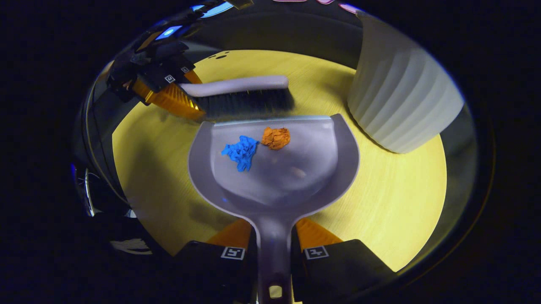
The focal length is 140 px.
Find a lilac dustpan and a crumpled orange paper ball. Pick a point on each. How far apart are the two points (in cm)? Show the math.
Lilac dustpan: pixel (279, 185), depth ≈ 15.2 cm
Crumpled orange paper ball: pixel (275, 137), depth ≈ 17.0 cm
Offset in the image plane ≈ 6.5 cm
Depth offset = 17.0 - 15.2 = 1.8 cm
Straight-line distance = √(offset in the image plane² + depth offset²) = √(6.5² + 1.8²) = 6.7 cm
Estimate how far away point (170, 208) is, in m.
0.14
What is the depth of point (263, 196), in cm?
14.8
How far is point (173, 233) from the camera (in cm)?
12.3
